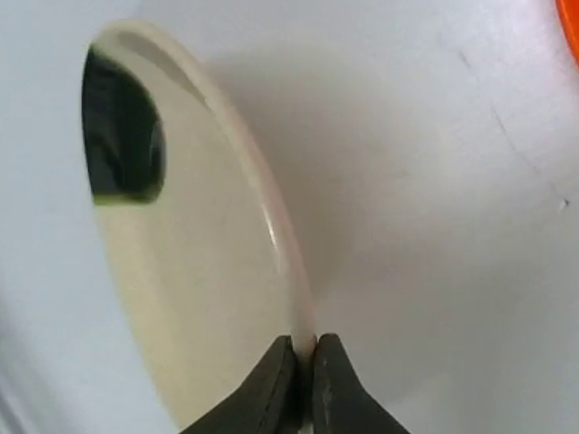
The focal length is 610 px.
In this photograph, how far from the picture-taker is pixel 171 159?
0.618ft

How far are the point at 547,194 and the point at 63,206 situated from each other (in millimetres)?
209

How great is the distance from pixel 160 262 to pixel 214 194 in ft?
0.135

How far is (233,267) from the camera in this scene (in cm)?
17.6

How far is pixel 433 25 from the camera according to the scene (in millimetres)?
195

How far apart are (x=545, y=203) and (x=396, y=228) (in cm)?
5.1

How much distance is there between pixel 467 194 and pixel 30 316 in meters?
0.232

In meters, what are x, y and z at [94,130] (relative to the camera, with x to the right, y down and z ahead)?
(-0.063, -0.028, 0.205)

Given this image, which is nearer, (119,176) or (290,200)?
(119,176)

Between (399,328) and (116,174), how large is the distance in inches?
4.47

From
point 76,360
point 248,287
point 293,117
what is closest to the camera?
point 248,287

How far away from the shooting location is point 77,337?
0.305m

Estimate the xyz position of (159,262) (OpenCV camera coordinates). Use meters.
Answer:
(-0.043, 0.015, 0.203)

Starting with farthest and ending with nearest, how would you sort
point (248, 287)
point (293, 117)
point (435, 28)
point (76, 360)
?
1. point (76, 360)
2. point (293, 117)
3. point (435, 28)
4. point (248, 287)

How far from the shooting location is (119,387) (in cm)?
30.1

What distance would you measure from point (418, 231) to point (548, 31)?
0.247 feet

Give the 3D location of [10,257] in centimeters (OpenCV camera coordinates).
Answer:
(-14.0, 2.1, 31.3)

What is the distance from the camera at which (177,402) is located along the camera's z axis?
0.686ft

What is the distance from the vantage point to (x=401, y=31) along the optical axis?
20.0 centimetres

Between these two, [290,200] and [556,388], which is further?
[290,200]

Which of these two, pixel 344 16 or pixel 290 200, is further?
pixel 290 200

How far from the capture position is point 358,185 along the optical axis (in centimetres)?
21.9

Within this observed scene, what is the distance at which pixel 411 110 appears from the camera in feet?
0.670
